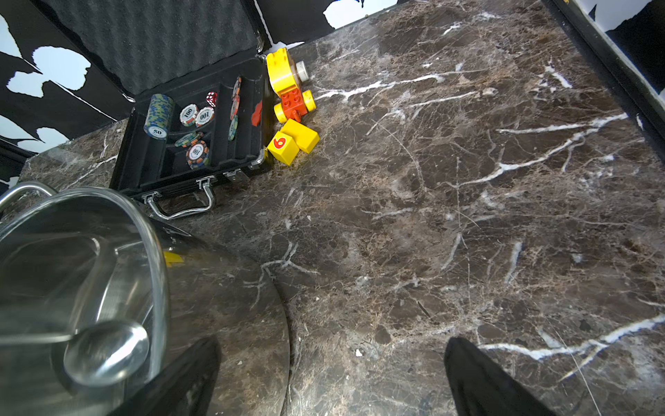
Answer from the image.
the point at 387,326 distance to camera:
24.0 cm
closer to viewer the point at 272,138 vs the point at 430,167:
the point at 430,167
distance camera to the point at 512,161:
25.9 cm
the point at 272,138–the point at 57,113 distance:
54.2 cm
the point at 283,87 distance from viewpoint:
32.4 cm
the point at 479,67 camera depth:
30.9 cm
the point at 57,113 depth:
51.3 cm
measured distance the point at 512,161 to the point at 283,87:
29.6 cm
